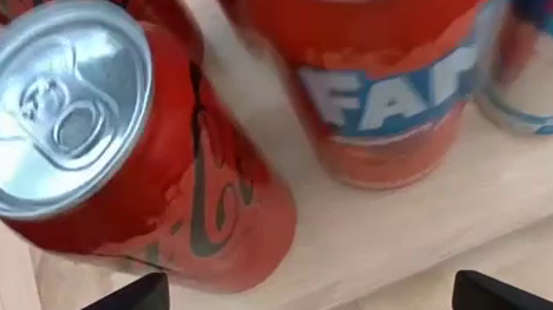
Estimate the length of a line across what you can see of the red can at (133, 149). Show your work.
Physical size ≈ 5.5 cm
Edge pixels: (80, 256), (183, 49)
Size in pixels = sqrt((183 - 80)^2 + (256 - 49)^2) = 231 px
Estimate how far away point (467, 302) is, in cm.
10.1
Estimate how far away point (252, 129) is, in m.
0.230
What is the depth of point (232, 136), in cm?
13.2
